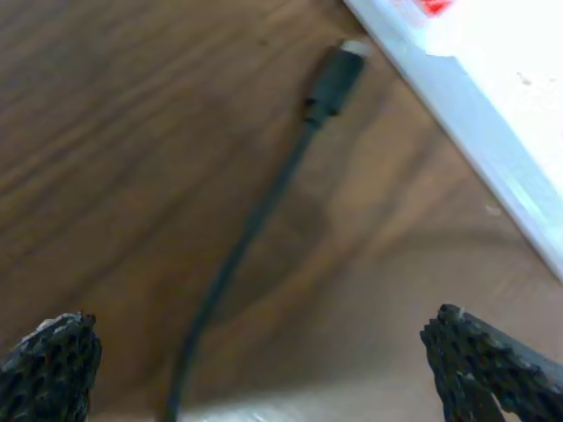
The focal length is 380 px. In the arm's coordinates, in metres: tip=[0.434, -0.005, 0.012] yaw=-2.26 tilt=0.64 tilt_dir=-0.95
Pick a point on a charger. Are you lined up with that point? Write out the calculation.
Charger: pixel (256, 229)
Where the gripper would land if lowered vertically: (240, 337)
Gap right in the picture ≈ 0.005 m
Gap up in the picture ≈ 0.032 m
Picture right, in the arm's axes = (cos(yaw), sin(yaw)) = (cos(-2.26), sin(-2.26)) = (-0.636, -0.772)
Picture up, in the arm's axes = (-sin(yaw), cos(yaw)) = (0.772, -0.636)
Move = gap right · picture right + gap up · picture up = 0.005 · (-0.636, -0.772) + 0.032 · (0.772, -0.636) = (0.022, -0.024) m
Goal = tip + move = (0.434, -0.005) + (0.022, -0.024) = (0.456, -0.029) m
Length of the move = √(0.022² + (-0.024)²) = 0.033 m
Lined up (within 0.02 m)? 0.033 ≥ 0.02, so no
